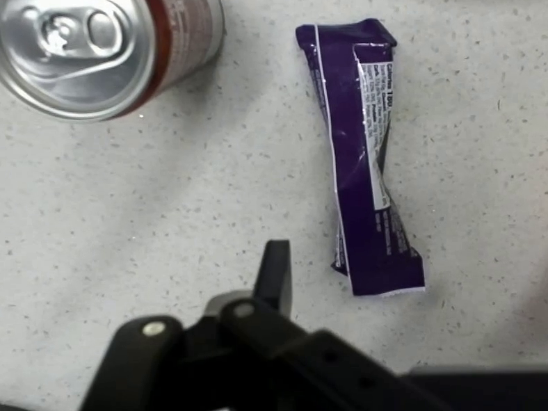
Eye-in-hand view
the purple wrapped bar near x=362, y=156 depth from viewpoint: 23.6 cm
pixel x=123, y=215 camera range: 29.8 cm
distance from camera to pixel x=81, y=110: 16.9 cm
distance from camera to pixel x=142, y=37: 15.7 cm
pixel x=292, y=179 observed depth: 27.8 cm
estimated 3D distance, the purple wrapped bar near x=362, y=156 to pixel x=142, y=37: 11.6 cm
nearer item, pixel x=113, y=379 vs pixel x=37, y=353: pixel x=113, y=379
